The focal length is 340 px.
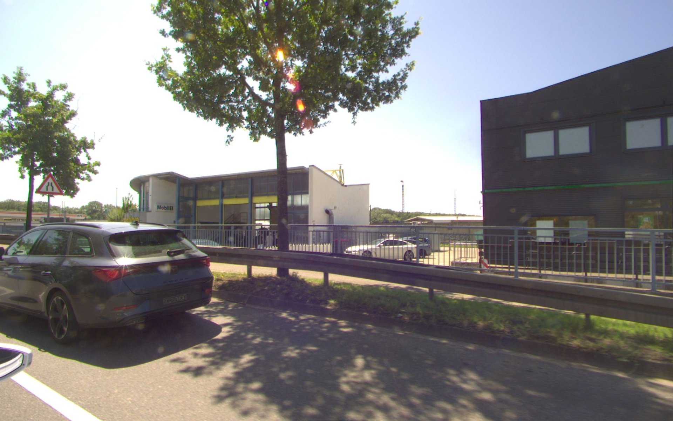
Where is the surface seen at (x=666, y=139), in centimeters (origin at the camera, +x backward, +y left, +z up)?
(-1237, -1184, 267)

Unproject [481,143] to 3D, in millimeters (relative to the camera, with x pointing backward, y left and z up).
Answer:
(-15218, -6395, 3123)

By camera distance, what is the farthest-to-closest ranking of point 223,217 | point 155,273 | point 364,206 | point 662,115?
point 364,206, point 223,217, point 662,115, point 155,273

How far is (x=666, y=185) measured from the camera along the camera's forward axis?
12.3 meters

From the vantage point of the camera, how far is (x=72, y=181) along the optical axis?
45.4 ft

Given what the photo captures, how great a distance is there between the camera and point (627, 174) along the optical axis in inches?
505

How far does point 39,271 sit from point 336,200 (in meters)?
23.4

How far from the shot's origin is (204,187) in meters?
29.6

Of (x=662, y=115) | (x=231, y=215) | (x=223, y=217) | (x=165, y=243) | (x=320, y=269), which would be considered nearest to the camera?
(x=165, y=243)

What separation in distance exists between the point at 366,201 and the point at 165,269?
29.6 meters

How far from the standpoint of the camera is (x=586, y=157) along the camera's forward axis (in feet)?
44.0

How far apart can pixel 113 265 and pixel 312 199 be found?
67.2 ft

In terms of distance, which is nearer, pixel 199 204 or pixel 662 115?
pixel 662 115

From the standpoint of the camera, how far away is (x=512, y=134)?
14.7 metres

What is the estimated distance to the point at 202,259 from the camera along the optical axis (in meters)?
4.82

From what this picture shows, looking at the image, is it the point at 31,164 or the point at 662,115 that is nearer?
the point at 662,115

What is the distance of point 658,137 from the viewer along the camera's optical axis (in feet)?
41.1

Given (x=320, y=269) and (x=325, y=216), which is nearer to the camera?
(x=320, y=269)

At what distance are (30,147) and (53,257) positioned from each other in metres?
11.0

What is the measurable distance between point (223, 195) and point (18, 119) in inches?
630

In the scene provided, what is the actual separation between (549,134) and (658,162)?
363 cm

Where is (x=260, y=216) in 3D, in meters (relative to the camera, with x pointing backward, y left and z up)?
(-39.79, 8.83, -0.01)

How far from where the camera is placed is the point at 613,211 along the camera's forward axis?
1294 centimetres
